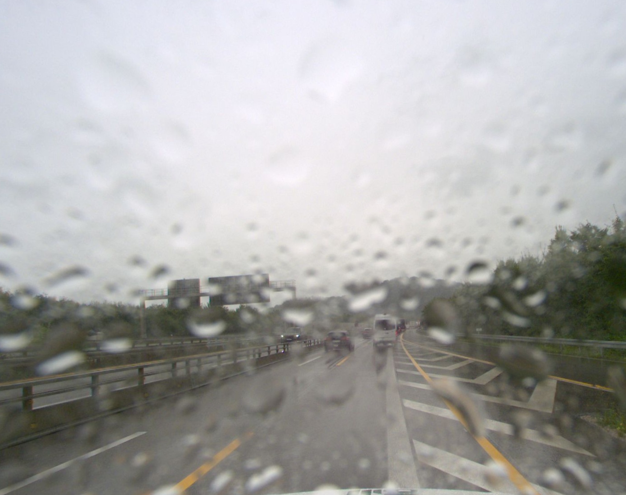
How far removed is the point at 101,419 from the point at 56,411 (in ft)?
3.44

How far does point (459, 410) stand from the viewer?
7.23 m

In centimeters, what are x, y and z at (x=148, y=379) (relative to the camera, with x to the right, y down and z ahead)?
(-350, 286, 977)

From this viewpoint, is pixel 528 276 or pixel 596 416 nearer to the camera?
pixel 596 416

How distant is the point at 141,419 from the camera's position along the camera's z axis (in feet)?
31.2

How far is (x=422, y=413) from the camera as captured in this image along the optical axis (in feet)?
23.1

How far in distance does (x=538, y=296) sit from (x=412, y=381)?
2625 centimetres

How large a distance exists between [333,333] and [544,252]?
18216mm

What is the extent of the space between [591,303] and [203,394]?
74.4ft

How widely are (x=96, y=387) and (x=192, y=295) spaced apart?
61.2 metres

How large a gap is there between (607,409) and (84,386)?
29.3 ft

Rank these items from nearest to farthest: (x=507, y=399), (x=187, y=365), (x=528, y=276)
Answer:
1. (x=507, y=399)
2. (x=187, y=365)
3. (x=528, y=276)

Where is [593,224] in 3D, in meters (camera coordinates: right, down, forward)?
(19.97, -1.76, 29.11)

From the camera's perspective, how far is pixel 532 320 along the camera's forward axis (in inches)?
1359

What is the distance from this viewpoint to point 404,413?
7.16 meters

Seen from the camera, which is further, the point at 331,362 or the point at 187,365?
the point at 331,362

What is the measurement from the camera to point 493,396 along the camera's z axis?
8.61 meters

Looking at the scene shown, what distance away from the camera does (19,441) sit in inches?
250

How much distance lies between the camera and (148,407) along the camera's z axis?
9.55m

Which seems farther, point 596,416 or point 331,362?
point 331,362

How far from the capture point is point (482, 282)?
44379 millimetres

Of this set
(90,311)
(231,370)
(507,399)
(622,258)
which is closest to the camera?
(507,399)

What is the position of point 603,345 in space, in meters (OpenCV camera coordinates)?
(13.87, 4.48, 18.63)
